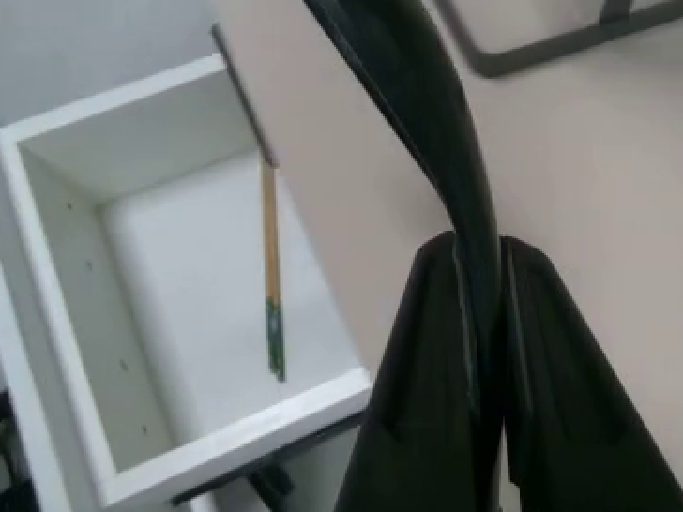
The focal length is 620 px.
Which of the surface at (x=201, y=12) and the surface at (x=186, y=383) is the camera farther from?
Options: the surface at (x=186, y=383) | the surface at (x=201, y=12)
the surface at (x=201, y=12)

Measure the surface at (x=186, y=267) to the surface at (x=344, y=224), straight line.
Options: 78 cm | 29 cm | 48 cm
48 cm

Does the surface at (x=92, y=177) lie beyond 30 cm of the camera?
Options: No | Yes
Yes

Find the depth of the surface at (x=344, y=224).
Options: 23 cm | 11 cm
23 cm

how far between the surface at (x=201, y=12) and the surface at (x=70, y=254)
Options: 40 cm | 19 cm | 83 cm | 9 cm
83 cm

From where this photo was taken, how far away is the surface at (x=186, y=267)?
Options: 68 cm | 134 cm | 35 cm
68 cm

Range to the surface at (x=70, y=254)?
Options: 59 cm | 92 cm | 38 cm
59 cm

please estimate depth for the surface at (x=17, y=445)
Options: 80 cm | 153 cm
80 cm

